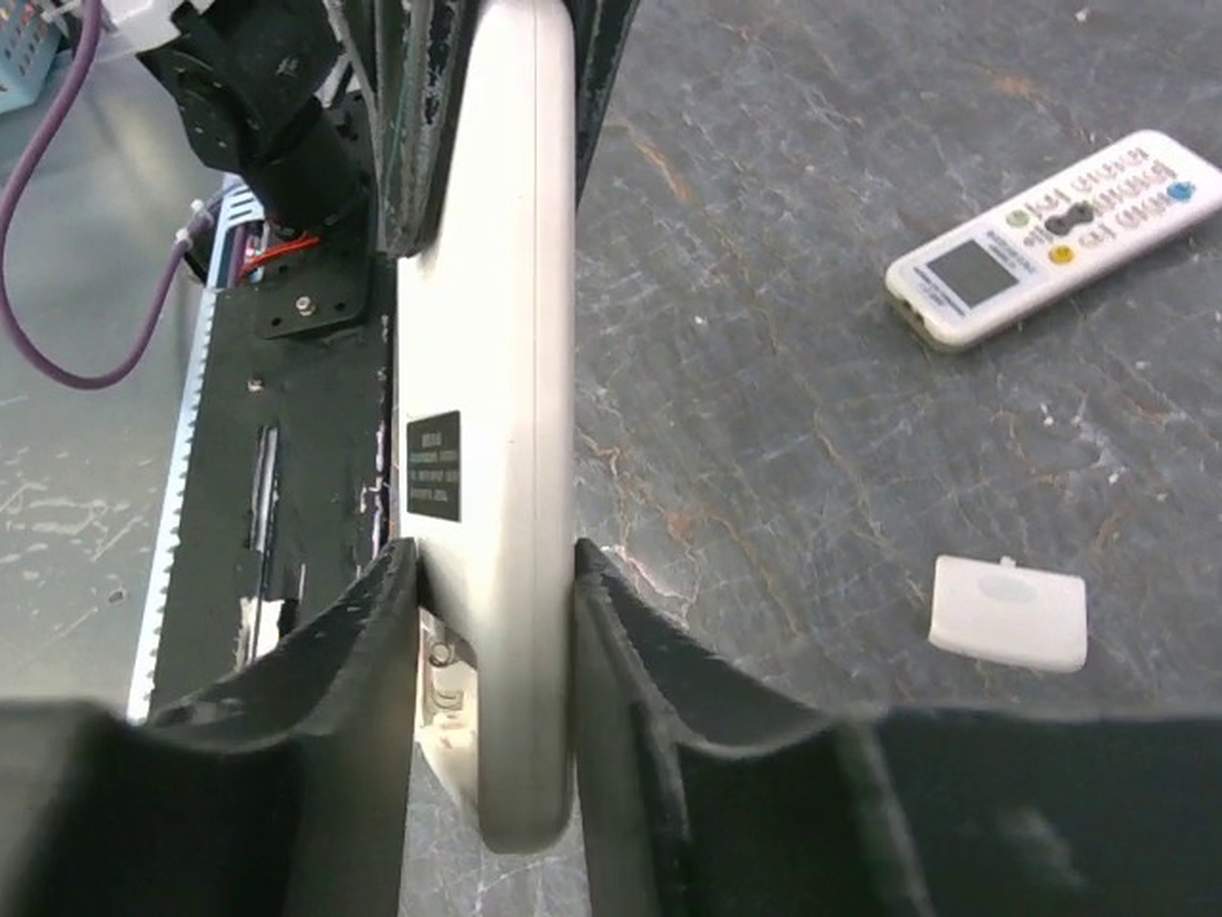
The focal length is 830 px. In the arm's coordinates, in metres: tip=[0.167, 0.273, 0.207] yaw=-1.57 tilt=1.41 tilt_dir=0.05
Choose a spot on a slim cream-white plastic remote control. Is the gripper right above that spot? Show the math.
Slim cream-white plastic remote control: at (1121, 201)
Where the gripper would land: (493, 553)
Error right in the image ≈ 0.219 m
Error up in the image ≈ 0.201 m
Image right, in the arm's axes = (cos(yaw), sin(yaw)) = (cos(-1.57), sin(-1.57)) = (0.001, -1.000)
Image up, in the arm's axes = (-sin(yaw), cos(yaw)) = (1.000, 0.001)
Move = error right · image right + error up · image up = 0.219 · (0.001, -1.000) + 0.201 · (1.000, 0.001) = (0.201, -0.219) m
New position = tip + move = (0.167, 0.273) + (0.201, -0.219) = (0.368, 0.054) m
Length of the move = √(0.201² + (-0.219)²) = 0.297 m
Lined up (within 0.02 m)? 0.297 ≥ 0.02, so no
